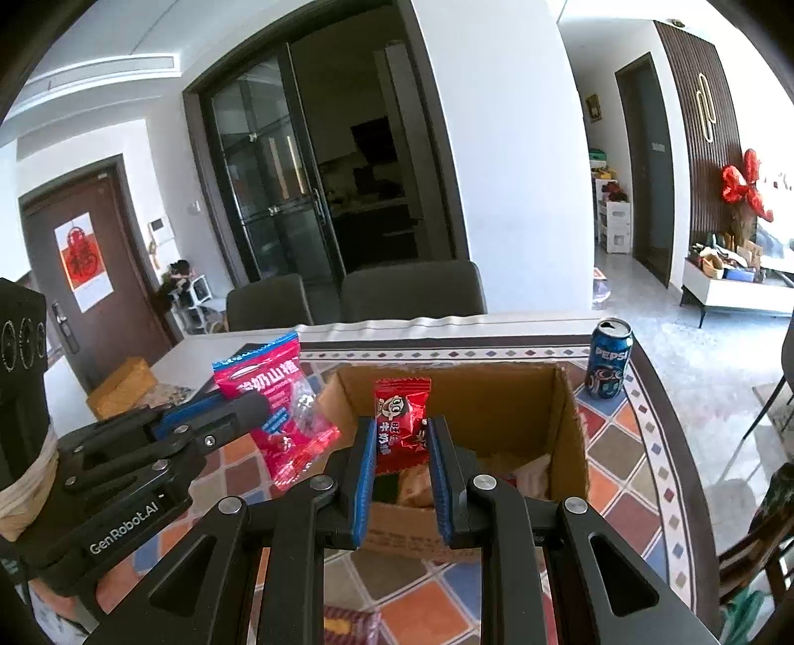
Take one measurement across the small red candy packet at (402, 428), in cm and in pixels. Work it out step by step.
Physical span ~ 3.8 cm
Endpoints: (401, 378), (404, 469)
Span in the image = sqrt((404 - 401)**2 + (469 - 378)**2) = 91 px
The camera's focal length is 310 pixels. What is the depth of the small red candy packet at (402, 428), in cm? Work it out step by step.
Depth = focal length * physical span / span in the image = 310 * 3.8 / 91 = 12.9 cm
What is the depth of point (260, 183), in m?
1.542
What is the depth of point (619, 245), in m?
2.644
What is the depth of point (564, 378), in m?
0.238
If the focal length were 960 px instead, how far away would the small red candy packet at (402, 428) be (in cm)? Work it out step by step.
Depth = focal length * physical span / span in the image = 960 * 3.8 / 91 = 40.1 cm
